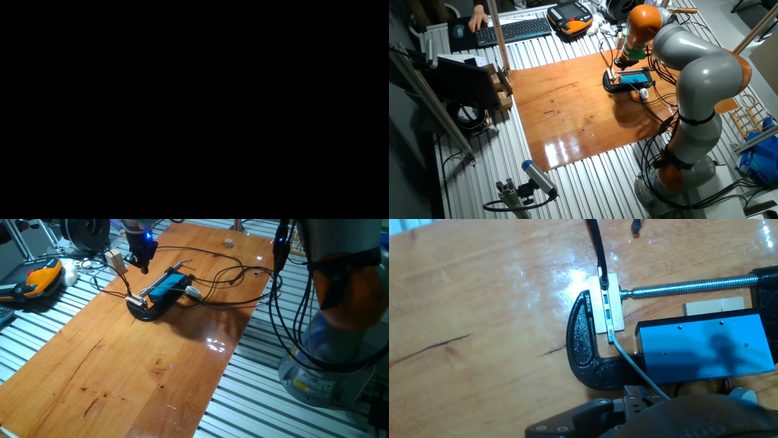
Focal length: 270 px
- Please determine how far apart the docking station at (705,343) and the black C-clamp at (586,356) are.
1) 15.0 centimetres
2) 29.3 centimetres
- 1
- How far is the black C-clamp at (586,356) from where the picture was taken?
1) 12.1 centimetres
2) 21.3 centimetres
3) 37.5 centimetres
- 3
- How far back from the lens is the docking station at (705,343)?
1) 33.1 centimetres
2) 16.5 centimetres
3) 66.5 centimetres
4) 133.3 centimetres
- 1
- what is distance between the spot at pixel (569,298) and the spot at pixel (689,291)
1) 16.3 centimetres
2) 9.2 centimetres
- 1
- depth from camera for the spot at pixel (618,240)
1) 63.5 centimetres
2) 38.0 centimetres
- 2
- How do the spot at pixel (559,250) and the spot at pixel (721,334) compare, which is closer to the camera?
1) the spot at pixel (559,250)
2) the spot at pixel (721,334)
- 2
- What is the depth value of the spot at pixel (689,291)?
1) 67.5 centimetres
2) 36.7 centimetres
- 2
